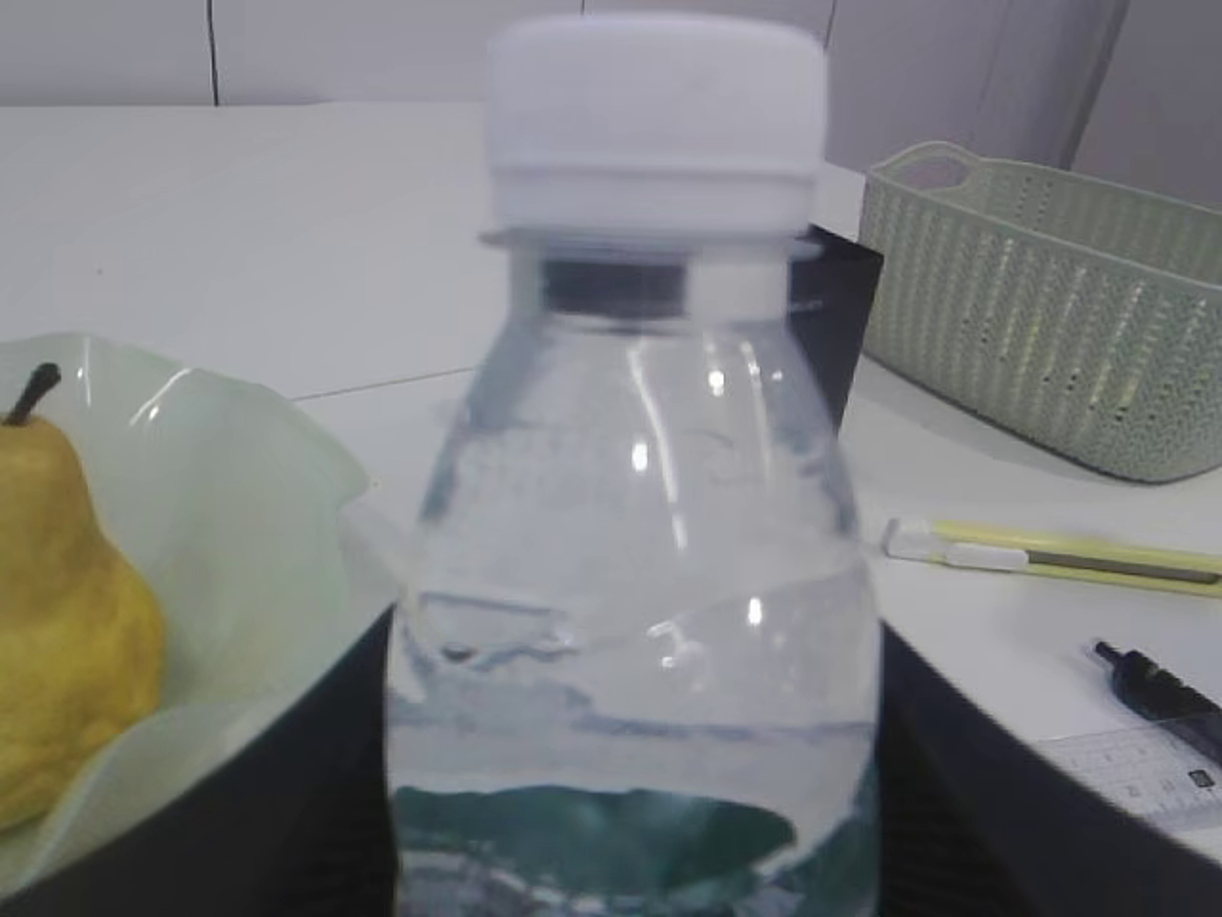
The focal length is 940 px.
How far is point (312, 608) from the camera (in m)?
0.250
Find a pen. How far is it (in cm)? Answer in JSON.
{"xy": [1148, 688], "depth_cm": 27.0}
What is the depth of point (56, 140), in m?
0.618
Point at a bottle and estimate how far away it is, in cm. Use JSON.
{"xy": [634, 667], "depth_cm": 8.4}
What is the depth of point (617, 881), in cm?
8.4
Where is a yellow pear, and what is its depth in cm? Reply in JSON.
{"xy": [83, 629], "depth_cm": 19.5}
